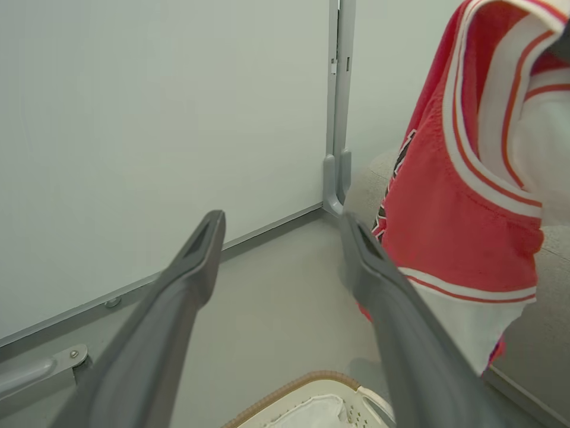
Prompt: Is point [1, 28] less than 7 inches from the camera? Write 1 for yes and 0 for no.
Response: 0

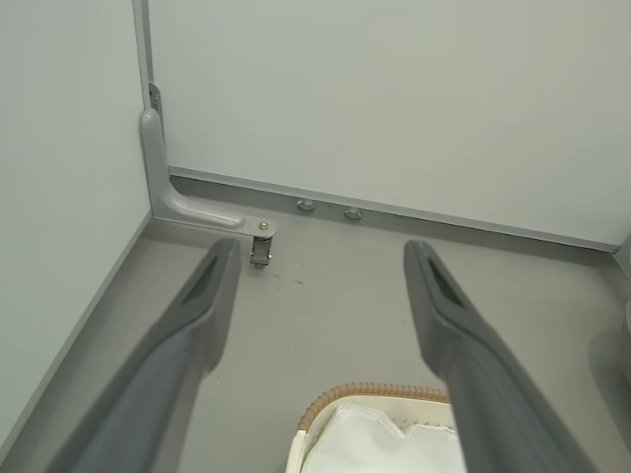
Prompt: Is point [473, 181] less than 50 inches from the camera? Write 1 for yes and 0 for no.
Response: 1

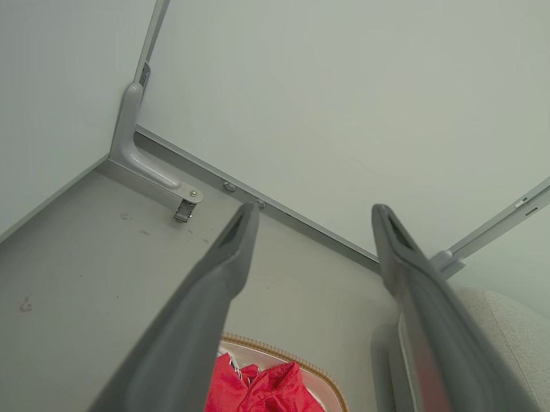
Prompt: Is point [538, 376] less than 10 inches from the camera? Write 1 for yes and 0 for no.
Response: 0

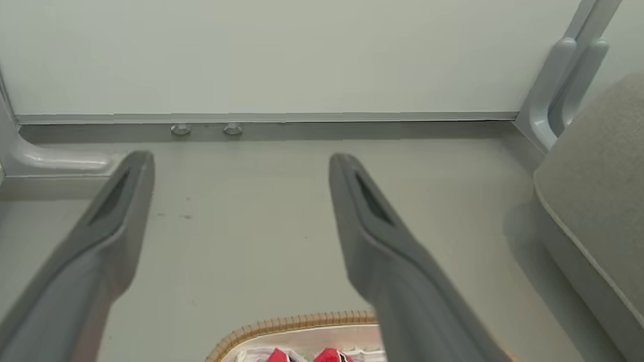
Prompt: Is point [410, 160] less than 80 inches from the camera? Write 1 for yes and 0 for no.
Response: 1

